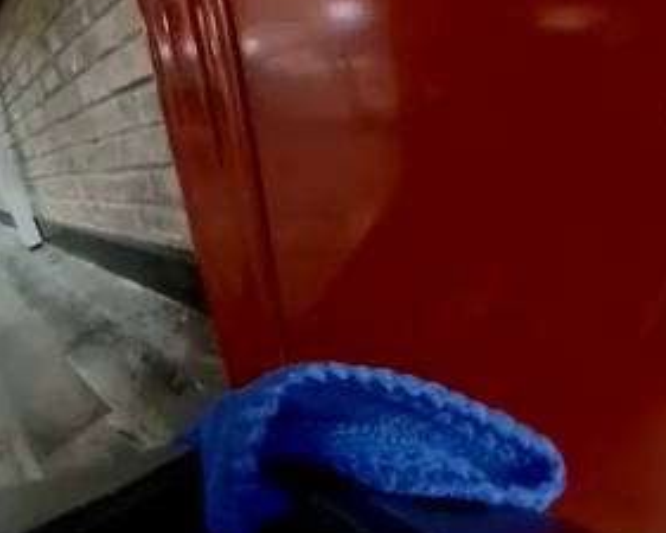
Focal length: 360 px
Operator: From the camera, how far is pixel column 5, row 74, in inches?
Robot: Roughly 24.8 in from the viewpoint.
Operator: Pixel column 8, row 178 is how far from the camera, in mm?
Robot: Roughly 839 mm.
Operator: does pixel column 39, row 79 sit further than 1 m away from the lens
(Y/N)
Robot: N
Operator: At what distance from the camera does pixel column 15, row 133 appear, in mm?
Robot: Looks like 750 mm.
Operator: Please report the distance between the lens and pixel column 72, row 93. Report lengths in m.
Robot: Approximately 0.487 m.
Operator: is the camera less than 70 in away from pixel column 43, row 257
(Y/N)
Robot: Y
